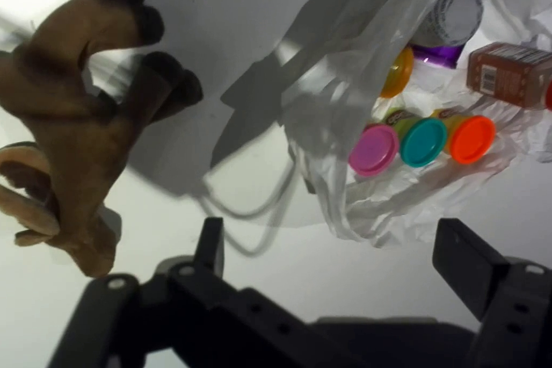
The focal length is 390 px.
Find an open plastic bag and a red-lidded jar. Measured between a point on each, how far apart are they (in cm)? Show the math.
Open plastic bag: pixel (327, 136), depth ≈ 28.9 cm
Red-lidded jar: pixel (513, 76), depth ≈ 37.9 cm
Difference across the image ≈ 20.6 cm
Depth difference = 37.9 − 28.9 = 9.0 cm
Total distance = √(difference across the image² + depth difference²) = √(20.6² + 9.0²) = 22.5 cm
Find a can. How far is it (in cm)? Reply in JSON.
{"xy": [456, 16], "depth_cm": 29.4}
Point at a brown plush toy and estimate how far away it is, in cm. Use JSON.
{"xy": [78, 136], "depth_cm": 27.1}
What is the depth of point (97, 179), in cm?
28.6
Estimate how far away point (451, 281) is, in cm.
14.6
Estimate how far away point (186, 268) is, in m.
0.114
